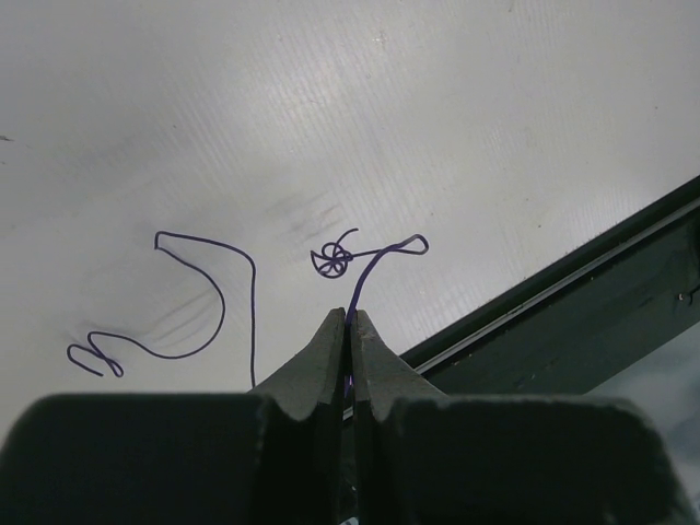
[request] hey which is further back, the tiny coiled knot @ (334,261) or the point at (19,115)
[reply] the tiny coiled knot @ (334,261)
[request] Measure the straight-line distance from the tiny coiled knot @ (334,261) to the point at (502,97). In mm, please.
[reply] 170 millimetres
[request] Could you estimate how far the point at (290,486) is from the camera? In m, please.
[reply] 0.04 metres
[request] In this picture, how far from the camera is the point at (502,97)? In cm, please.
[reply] 31 centimetres
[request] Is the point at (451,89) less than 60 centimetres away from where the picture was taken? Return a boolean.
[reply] true
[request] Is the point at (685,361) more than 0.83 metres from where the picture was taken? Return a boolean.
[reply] false
